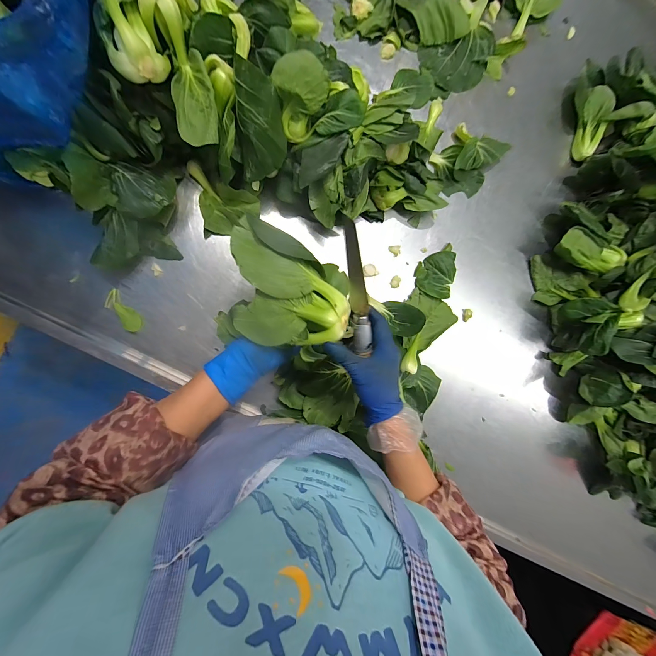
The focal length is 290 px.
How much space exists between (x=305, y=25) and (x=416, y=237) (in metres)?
0.341

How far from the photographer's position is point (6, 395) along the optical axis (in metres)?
1.193

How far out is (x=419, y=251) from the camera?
513mm

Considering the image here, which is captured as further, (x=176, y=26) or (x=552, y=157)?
(x=552, y=157)

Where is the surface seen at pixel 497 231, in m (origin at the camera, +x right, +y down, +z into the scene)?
(0.315, -0.179, 0.530)

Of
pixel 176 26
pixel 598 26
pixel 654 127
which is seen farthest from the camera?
pixel 598 26

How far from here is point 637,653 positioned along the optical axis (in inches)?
31.14

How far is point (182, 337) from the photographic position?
1.510 ft

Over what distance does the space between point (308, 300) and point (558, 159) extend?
1.940 ft

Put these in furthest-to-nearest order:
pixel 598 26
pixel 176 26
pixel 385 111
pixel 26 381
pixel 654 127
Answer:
pixel 26 381, pixel 598 26, pixel 654 127, pixel 385 111, pixel 176 26

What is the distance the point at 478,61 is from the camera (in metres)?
0.501

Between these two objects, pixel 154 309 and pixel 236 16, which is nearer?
pixel 236 16

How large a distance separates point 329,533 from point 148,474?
0.199 meters

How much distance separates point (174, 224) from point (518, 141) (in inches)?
25.16

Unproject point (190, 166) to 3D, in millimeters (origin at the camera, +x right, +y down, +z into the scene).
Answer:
(-218, -256, 452)

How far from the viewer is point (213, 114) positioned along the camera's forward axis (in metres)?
0.345

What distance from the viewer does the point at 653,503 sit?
0.512m

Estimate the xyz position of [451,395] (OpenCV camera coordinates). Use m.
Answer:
(0.226, 0.124, 0.523)

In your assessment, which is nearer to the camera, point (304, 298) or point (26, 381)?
point (304, 298)

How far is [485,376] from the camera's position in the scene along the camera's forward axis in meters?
0.530

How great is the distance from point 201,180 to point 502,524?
805 millimetres

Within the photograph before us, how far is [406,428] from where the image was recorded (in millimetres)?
336

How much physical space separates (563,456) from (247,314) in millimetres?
666
